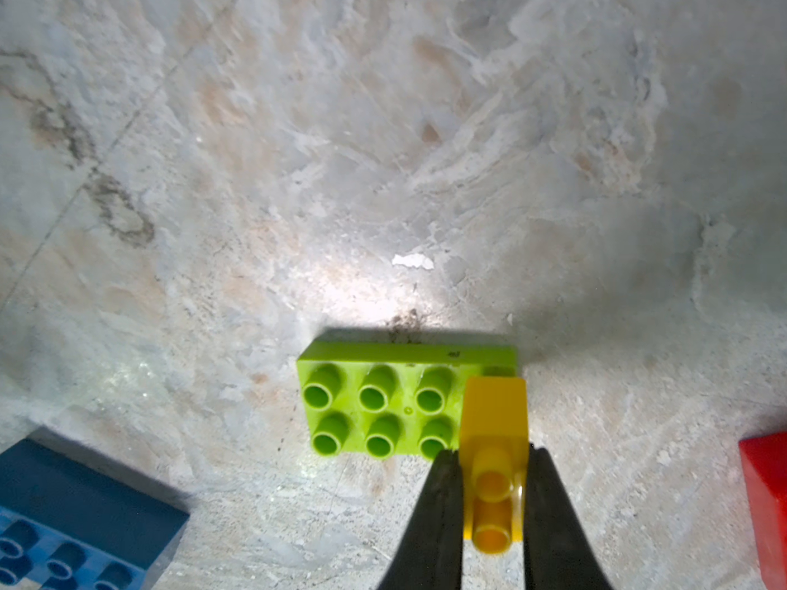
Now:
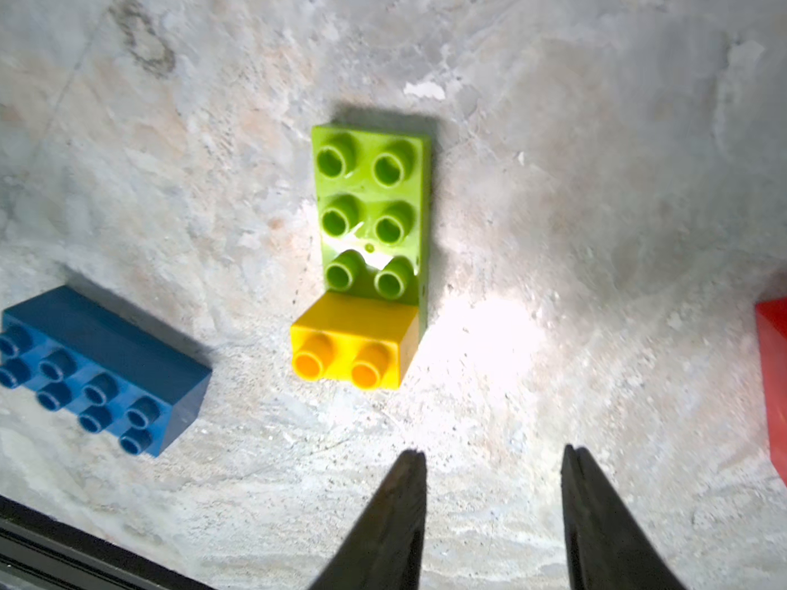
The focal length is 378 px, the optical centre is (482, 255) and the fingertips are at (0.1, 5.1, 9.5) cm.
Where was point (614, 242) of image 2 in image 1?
[602, 390]
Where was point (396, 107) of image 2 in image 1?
[384, 275]
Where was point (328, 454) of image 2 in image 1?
out of view
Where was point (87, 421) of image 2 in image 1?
out of view
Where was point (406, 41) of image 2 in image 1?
[394, 219]
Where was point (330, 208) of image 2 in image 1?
[311, 383]
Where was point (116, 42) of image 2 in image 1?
[91, 215]
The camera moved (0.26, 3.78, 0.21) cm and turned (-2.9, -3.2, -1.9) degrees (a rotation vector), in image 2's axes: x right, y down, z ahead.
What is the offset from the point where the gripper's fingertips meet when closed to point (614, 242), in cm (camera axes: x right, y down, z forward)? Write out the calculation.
In image 1: (602, 390)
Lens distortion: small, but non-square pixels can throw off triangulation
Depth ≈ 11.3 cm
Right of the camera = (x - centre x) × depth / focal length = (614 - 482) × 11.3 / 378 = 3.9 cm
Down from the camera = (y - centre y) × depth / focal length = (242 - 255) × 11.3 / 378 = -0.4 cm
Offset = (right, down, depth) - fingertips = (3.9, -0.4, 11.3) - (0.1, 5.1, 9.5) = (3.8, -5.5, 1.8) cm
Between the fingers? no
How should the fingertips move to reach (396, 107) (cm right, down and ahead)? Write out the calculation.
In image 1: (384, 275)
Lens distortion: small
With the camera's turn undone = (384, 275) rotated by (2.9, 3.2, 1.9) degrees = (406, 253)
Shift in y = 253 - 107 = 146 px
Pixels from centre = 253 - 255 = -2 px
Depth = (focal length × move down - pixels from centre × move ahead) / shift = (378 × 3.78 - (-2) × 0.21) / 146 = (1428.84 - (-0.42)) / 146 = 1429.26 / 146 = 9.8 cm
Right of the camera ≈ -2.2 cm
Down from the camera ≈ -3.6 cm
Offset = (right, down, depth) - fingertips = (-2.2, -3.6, 9.8) - (0.1, 5.1, 9.5) = (-2.3, -8.7, 0.3) cm
Between the fingers? no
